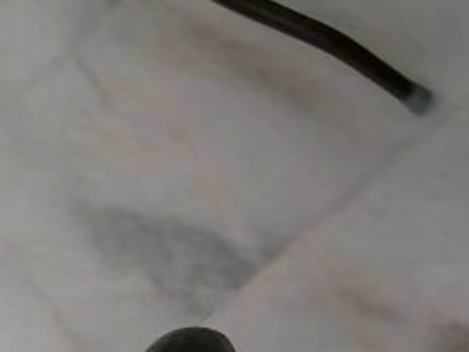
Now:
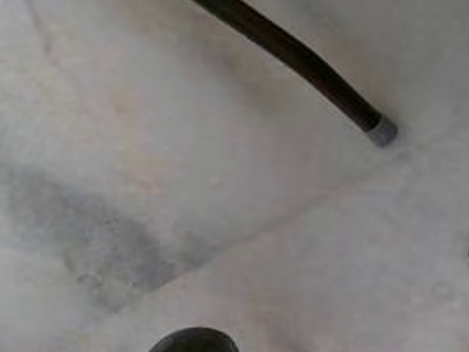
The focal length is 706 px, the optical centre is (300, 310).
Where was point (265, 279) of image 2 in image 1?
[341, 256]
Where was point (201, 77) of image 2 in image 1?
[244, 93]
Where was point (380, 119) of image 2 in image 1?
[414, 87]
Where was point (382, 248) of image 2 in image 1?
[444, 203]
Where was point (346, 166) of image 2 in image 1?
[392, 139]
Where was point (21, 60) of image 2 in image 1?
[85, 116]
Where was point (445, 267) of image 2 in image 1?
out of view
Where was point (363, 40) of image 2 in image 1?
[381, 29]
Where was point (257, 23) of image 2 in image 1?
[287, 16]
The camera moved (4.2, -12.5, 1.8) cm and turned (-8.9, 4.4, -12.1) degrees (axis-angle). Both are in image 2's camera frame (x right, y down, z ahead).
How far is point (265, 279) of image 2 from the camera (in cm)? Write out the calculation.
Match in image 1: (341, 256)
Lens distortion: small
With the camera's turn undone = (341, 256) rotated by (8.9, -4.4, 12.1) degrees = (310, 149)
Disparity in y = 149 - 279 = -130 px
Pixels from centre = 149 - 310 = -161 px
Depth = (focal length * move down - pixels from centre * move ahead) / disparity = (706 * (-12.5) - (-161) * 1.8) / (-130) = (-8825 - (-289.8)) / (-130) = -8535.2 / (-130) = 65.7 cm
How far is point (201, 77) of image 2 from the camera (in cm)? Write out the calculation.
Match in image 1: (244, 93)
Lens distortion: small
With the camera's turn undone = (244, 93) rotated by (8.9, -4.4, 12.1) degrees = (246, -49)
Disparity in y = -49 - 77 = -126 px
Pixels from centre = -49 - 310 = -359 px
Depth = (focal length * move down - pixels from centre * move ahead) / disparity = (706 * (-12.5) - (-359) * 1.8) / (-126) = (-8825 - (-646.2)) / (-126) = -8178.8 / (-126) = 64.9 cm
